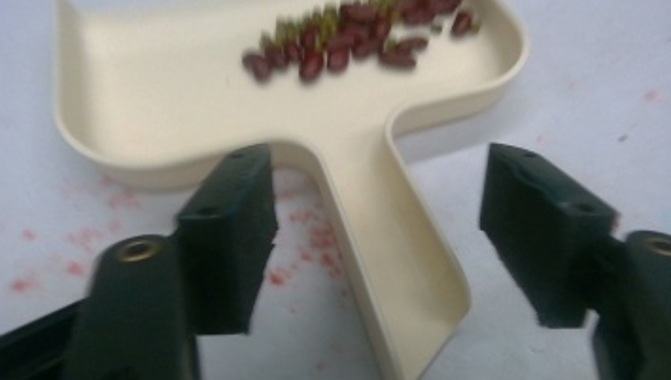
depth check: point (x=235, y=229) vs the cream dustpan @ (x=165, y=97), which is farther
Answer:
The cream dustpan @ (x=165, y=97).
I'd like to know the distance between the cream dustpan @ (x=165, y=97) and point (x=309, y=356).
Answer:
11.5 cm.
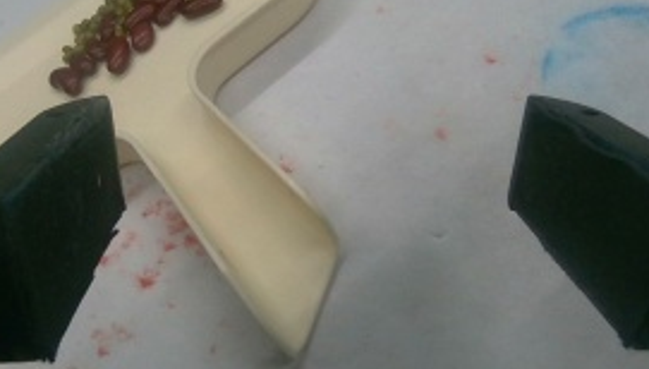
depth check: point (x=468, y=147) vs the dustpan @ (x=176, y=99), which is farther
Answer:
The dustpan @ (x=176, y=99).
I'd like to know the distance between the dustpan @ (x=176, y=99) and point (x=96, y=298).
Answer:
7.0 cm.
